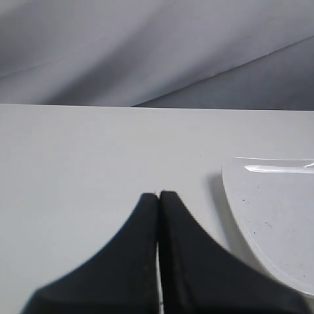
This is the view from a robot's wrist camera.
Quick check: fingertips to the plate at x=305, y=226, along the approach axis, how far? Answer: 8.8 inches.
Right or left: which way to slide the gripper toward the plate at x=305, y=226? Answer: Right.
